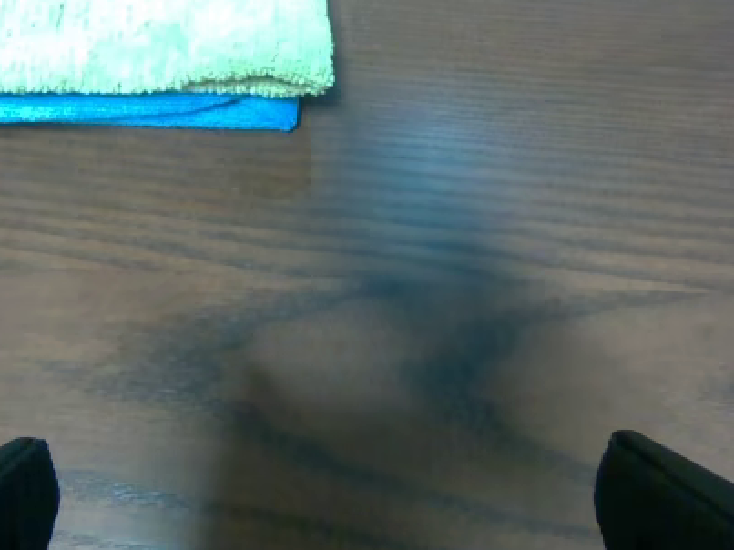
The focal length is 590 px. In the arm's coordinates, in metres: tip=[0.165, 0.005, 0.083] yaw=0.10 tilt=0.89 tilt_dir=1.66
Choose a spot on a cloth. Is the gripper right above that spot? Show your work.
Cloth: at (10, 8)
Going straight down, the gripper lands at: (304, 493)
Error right in the picture ≈ -0.103 m
Error up in the picture ≈ 0.149 m
Picture right, in the arm's axes = (cos(yaw), sin(yaw)) = (cos(0.10), sin(0.10)) = (0.995, 0.100)
Picture up, in the arm's axes = (-sin(yaw), cos(yaw)) = (-0.100, 0.995)
Move = error right × picture right + error up × picture up = -0.103 × (0.995, 0.100) + 0.149 × (-0.100, 0.995) = (-0.117, 0.138) m
Goal = tip + move = (0.165, 0.005) + (-0.117, 0.138) = (0.048, 0.143) m
Distance to move = √((-0.117)² + 0.138²) = 0.181 m
Lined up (within 0.02 m)? 0.181 ≥ 0.02, so no
